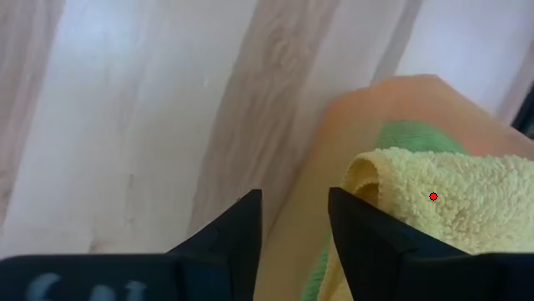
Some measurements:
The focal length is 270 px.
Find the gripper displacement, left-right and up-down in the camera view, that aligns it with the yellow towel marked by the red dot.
It needs 1.7 in to the right and 0.5 in up.
